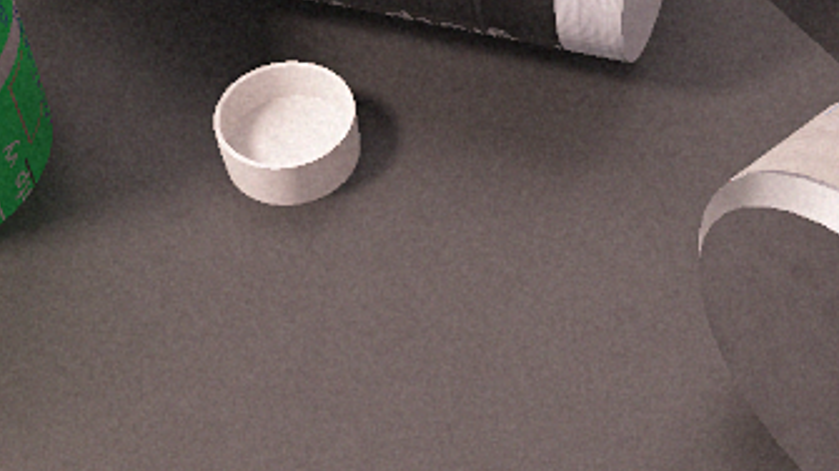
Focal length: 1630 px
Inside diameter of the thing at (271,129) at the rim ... 29 millimetres
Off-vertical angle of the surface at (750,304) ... 0 deg
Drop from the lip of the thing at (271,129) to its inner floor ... 10 millimetres
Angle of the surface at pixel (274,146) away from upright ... 90 deg
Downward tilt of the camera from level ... 53 deg
